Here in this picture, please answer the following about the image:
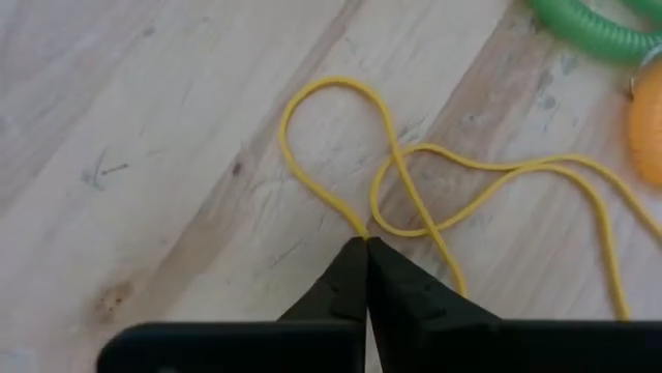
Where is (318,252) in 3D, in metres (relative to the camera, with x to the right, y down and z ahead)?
(-0.005, 0.020, 0.106)

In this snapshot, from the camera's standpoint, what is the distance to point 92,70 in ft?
0.343

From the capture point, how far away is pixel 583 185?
0.101 m

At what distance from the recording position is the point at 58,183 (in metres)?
0.105

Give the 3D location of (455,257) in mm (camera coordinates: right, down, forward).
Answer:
(37, 20, 101)

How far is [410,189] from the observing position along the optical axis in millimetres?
106

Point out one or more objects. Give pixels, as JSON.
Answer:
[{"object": "rubber band", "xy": [415, 187]}]

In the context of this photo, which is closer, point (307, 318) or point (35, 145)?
point (307, 318)

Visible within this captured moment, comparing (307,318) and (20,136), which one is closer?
(307,318)

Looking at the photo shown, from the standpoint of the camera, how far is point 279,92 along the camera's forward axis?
10.5 centimetres

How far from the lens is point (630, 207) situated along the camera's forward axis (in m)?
0.102

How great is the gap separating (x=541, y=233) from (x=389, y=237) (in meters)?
0.046

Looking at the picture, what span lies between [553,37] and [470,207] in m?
0.061

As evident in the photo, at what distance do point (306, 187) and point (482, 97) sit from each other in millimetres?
62

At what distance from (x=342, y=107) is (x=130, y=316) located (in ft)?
0.309

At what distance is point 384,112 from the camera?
10.4 centimetres

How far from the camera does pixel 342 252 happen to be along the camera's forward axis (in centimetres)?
9.4
